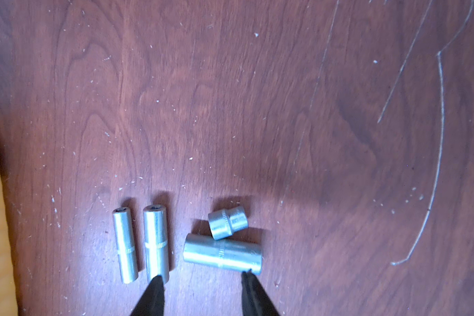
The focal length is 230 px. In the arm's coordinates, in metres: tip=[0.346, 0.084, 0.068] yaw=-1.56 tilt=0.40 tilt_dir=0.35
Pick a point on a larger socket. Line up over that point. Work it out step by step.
Larger socket: at (222, 253)
Where the gripper would land: (220, 242)
Offset right in the picture ≈ 0.002 m
Offset up in the picture ≈ -0.006 m
Picture right, in the arm's axes = (cos(yaw), sin(yaw)) = (cos(-1.56), sin(-1.56)) = (0.011, -1.000)
Picture up, in the arm's axes = (-sin(yaw), cos(yaw)) = (1.000, 0.011)
Move = offset right × picture right + offset up × picture up = 0.002 × (0.011, -1.000) + (-0.006) × (1.000, 0.011) = (-0.006, -0.002) m
New position = tip + move = (0.346, 0.084) + (-0.006, -0.002) = (0.340, 0.082) m
Distance to move = √((-0.006)² + (-0.002)²) = 0.006 m
Already lined up (within 0.02 m)? 0.006 < 0.02, so yes
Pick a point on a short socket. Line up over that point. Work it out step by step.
Short socket: at (228, 226)
Where the gripper would land: (220, 242)
Offset right in the picture ≈ 0.005 m
Offset up in the picture ≈ 0.010 m
Picture right, in the arm's axes = (cos(yaw), sin(yaw)) = (cos(-1.56), sin(-1.56)) = (0.011, -1.000)
Picture up, in the arm's axes = (-sin(yaw), cos(yaw)) = (1.000, 0.011)
Move = offset right × picture right + offset up × picture up = 0.005 × (0.011, -1.000) + 0.010 × (1.000, 0.011) = (0.010, -0.005) m
New position = tip + move = (0.346, 0.084) + (0.010, -0.005) = (0.356, 0.079) m
Distance to move = √(0.010² + (-0.005)²) = 0.011 m
Already lined up (within 0.02 m)? 0.011 < 0.02, so yes
